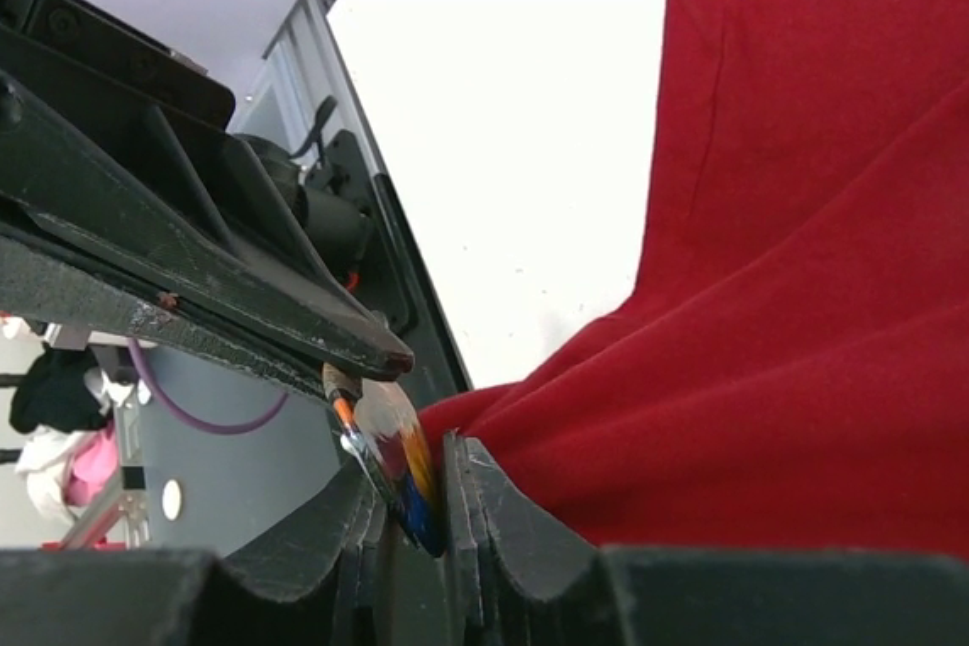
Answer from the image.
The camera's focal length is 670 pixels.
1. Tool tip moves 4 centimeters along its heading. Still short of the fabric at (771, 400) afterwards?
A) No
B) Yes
B)
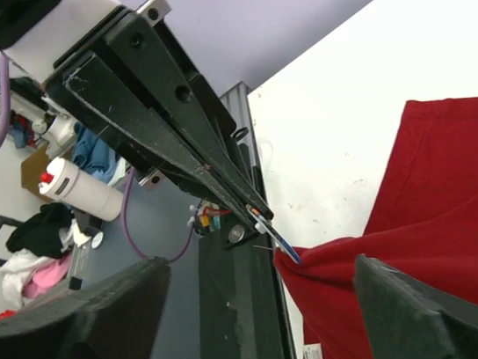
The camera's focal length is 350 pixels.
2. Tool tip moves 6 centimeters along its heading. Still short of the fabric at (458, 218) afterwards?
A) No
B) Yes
B)
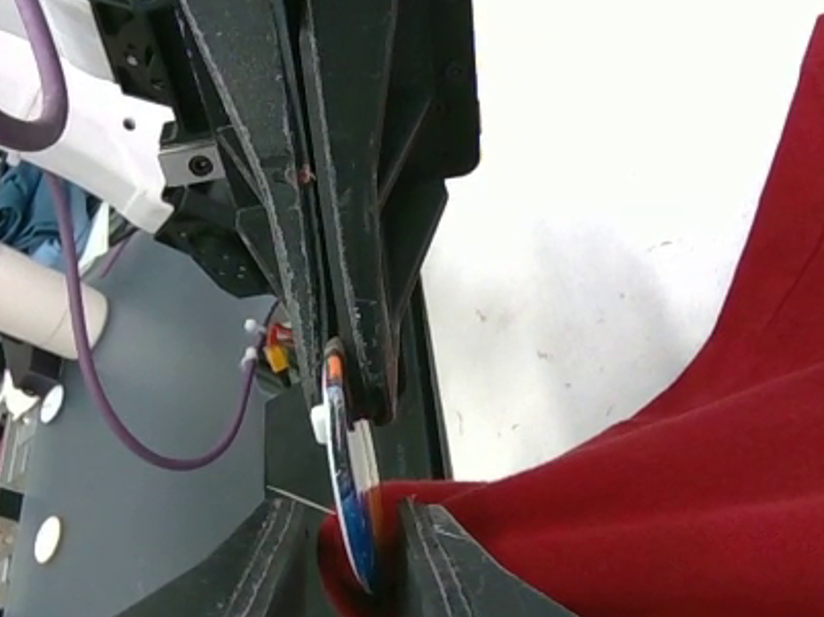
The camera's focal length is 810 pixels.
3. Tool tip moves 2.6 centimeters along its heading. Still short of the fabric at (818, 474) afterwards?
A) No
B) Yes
B)
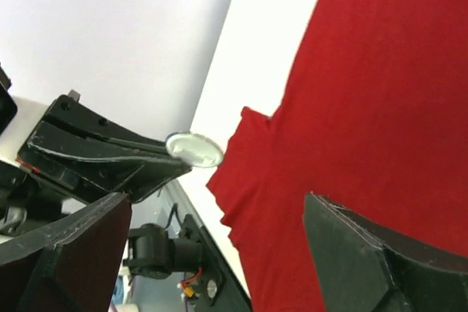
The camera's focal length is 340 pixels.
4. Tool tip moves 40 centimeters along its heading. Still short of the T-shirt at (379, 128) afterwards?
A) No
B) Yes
A)
